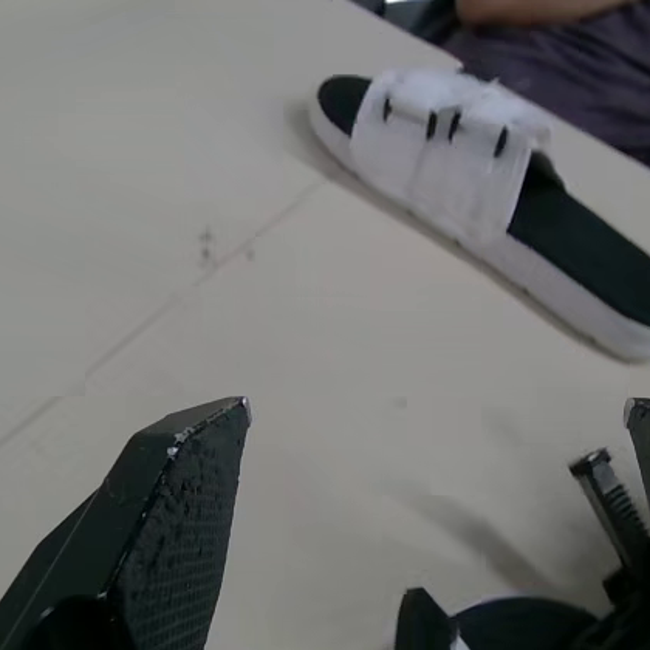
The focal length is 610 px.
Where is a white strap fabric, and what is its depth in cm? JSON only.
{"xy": [446, 143], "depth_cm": 33.4}
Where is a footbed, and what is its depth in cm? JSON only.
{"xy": [553, 223], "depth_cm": 36.9}
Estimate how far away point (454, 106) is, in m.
0.330
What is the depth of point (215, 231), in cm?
30.3
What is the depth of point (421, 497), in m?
0.244
